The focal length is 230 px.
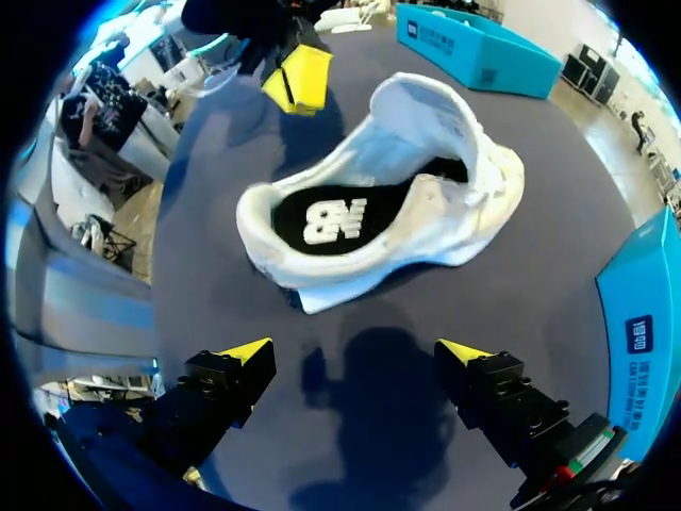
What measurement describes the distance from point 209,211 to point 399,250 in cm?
27.8

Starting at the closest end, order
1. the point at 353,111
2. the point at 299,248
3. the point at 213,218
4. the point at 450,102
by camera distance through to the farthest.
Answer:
the point at 450,102 < the point at 299,248 < the point at 213,218 < the point at 353,111

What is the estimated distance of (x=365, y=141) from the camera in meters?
0.146

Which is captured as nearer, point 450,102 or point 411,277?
point 450,102

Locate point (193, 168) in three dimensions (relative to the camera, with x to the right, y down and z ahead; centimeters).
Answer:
(-29.7, -17.0, 30.3)

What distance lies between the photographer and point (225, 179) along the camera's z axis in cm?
28.0

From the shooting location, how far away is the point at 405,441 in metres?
0.164

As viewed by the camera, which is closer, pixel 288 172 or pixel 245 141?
pixel 288 172

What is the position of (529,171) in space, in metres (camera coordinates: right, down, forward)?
(0.259, -0.134, 0.238)

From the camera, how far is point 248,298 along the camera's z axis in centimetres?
22.2

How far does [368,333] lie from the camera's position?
20.1cm

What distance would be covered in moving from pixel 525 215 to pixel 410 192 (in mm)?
210

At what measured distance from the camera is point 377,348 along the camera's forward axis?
7.74 inches

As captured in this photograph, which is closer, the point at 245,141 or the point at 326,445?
the point at 326,445

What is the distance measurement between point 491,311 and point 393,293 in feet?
0.345

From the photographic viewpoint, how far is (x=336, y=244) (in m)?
0.156

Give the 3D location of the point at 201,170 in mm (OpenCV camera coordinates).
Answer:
(-266, -157, 296)

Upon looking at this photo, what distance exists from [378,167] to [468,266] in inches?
5.26

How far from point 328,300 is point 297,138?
0.790ft

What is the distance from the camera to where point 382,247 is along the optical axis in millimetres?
131

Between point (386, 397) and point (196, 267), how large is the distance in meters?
0.274

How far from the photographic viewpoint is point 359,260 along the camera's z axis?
13.5 centimetres

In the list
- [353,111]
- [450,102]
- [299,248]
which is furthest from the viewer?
[353,111]
